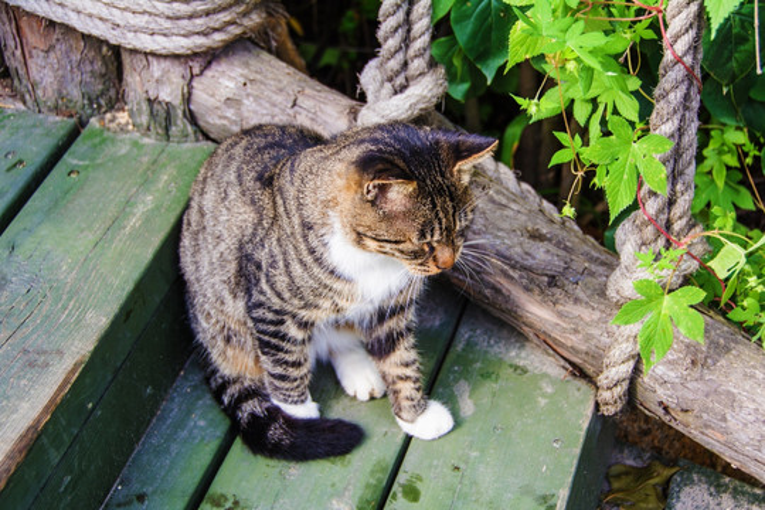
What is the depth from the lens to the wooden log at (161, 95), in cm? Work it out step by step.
Edge pixels: (166, 56), (166, 140)
True size across the view ≈ 25.3 cm
Size in the image = 140 - 56 = 84 px
Focal length ≈ 820 px
Distance from the camera = focal length · true size / size in the image = 820 · 25.3 / 84 = 247.0 cm
